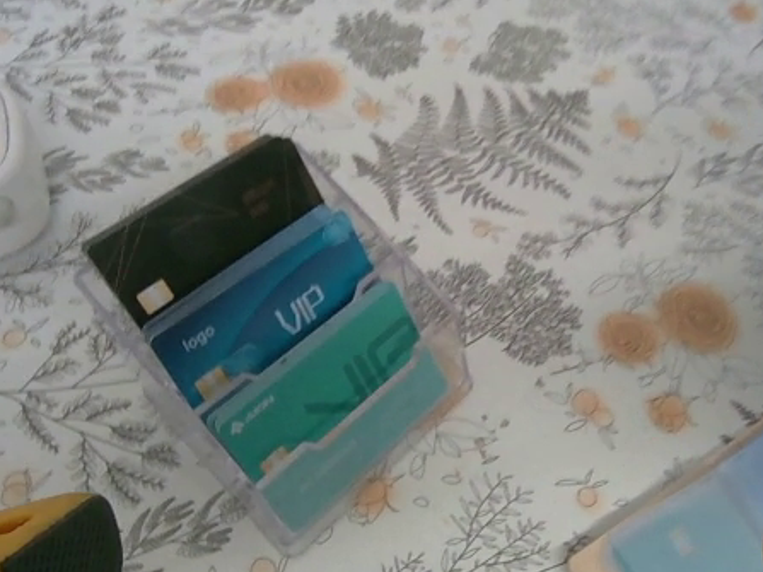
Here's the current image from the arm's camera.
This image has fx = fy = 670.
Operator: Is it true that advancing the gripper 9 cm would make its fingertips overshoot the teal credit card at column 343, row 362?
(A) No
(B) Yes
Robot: A
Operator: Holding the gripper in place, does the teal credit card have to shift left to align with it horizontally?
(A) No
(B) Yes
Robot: A
